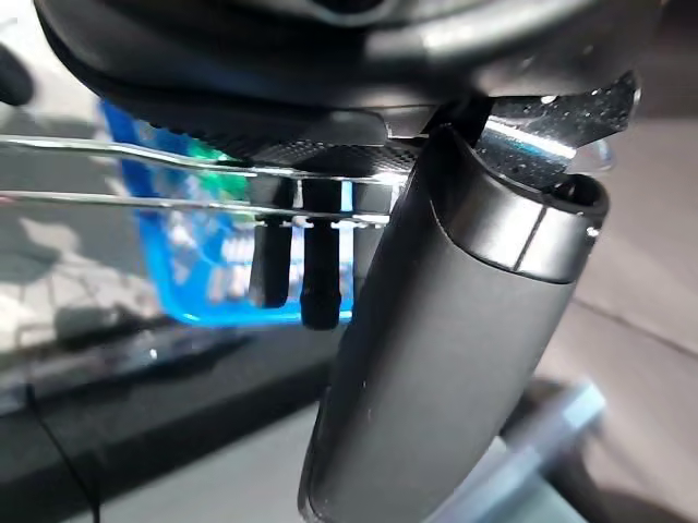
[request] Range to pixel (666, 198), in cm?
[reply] Around 64.4 centimetres.
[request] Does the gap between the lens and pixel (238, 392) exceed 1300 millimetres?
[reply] Nope.
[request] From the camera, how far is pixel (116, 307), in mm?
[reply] Around 670 millimetres.
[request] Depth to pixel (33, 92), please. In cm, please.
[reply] Around 47.4 centimetres.
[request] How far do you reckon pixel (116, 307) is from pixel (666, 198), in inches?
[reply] Around 41.4 inches.
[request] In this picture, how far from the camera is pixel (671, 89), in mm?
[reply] Around 599 millimetres.
